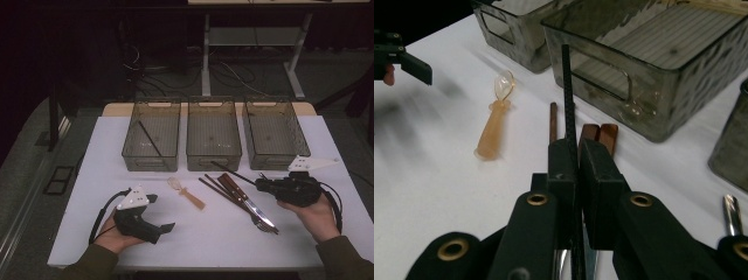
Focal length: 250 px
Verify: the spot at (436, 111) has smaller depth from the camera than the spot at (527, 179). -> no
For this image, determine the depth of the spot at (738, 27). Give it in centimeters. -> 19.2 centimeters
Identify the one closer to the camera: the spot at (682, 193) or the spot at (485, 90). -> the spot at (682, 193)
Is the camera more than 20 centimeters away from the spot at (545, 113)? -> yes
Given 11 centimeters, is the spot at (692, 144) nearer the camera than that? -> no
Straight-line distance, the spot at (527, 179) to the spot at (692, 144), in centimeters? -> 14.5 centimeters
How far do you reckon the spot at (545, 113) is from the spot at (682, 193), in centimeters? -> 15.3 centimeters
